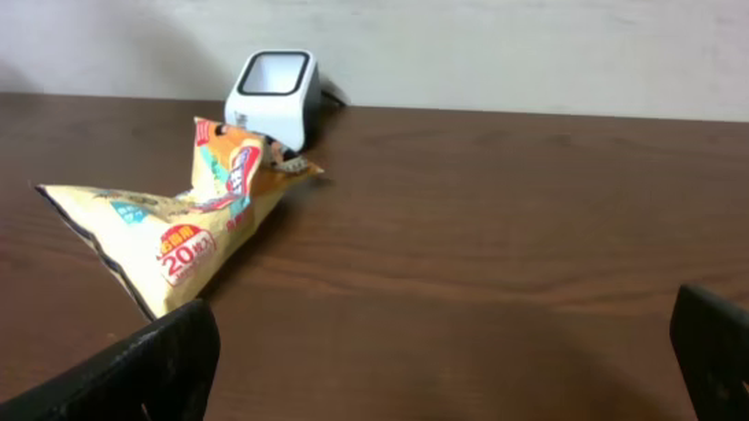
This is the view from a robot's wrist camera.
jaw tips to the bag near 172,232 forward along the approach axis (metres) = 0.184
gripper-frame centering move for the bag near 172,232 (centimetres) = left 18.1, down 9.2
